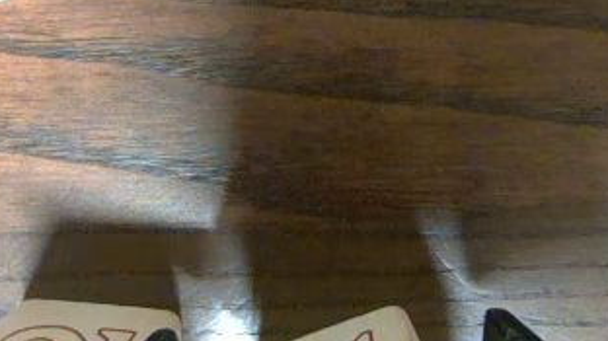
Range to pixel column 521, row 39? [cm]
10

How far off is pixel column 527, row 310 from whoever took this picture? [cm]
11

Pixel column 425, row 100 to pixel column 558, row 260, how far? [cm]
4

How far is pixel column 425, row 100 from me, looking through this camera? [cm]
10

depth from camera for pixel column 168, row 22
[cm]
10

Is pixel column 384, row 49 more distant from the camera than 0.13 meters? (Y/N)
N

